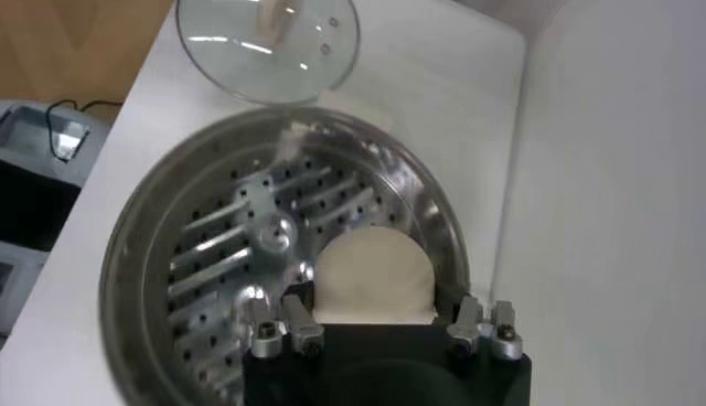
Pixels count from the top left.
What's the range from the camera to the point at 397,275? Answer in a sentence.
From where the picture was taken, the point at 397,275 is about 22.1 centimeters away.
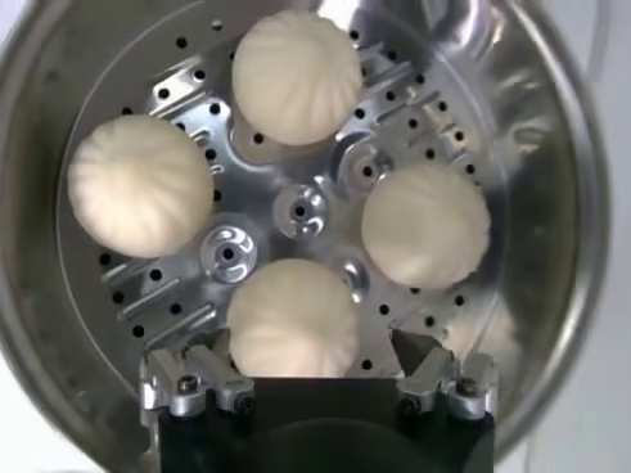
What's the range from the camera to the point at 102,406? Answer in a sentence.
From where the picture was taken, the point at 102,406 is about 18.6 centimeters away.
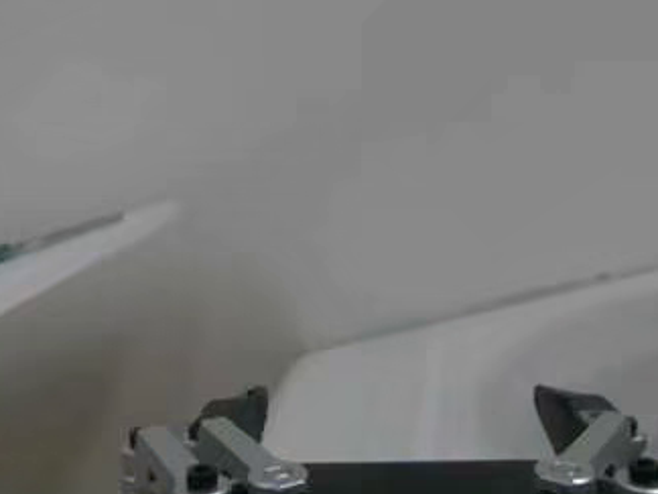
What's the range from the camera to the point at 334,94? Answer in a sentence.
From where the picture was taken, the point at 334,94 is about 67.2 centimeters away.
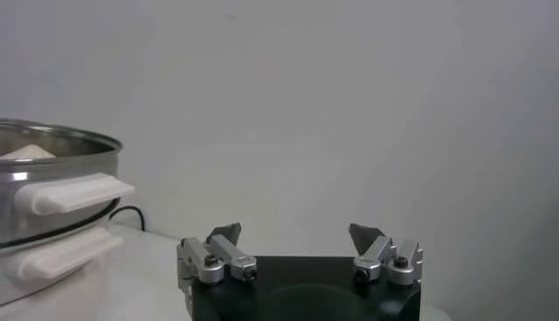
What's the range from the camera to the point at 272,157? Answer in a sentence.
From where the picture was taken, the point at 272,157 is about 55.1 centimeters away.
